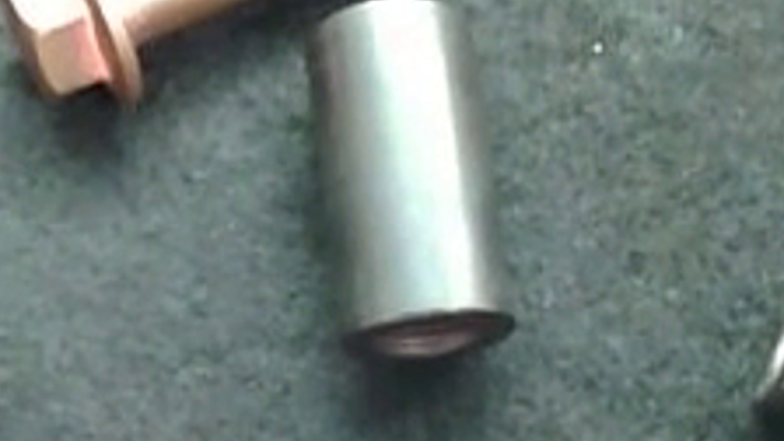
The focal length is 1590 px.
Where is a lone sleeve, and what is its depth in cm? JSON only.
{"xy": [414, 176], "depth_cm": 15.1}
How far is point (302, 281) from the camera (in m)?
0.156
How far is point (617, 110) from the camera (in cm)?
16.5
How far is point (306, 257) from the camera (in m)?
0.156
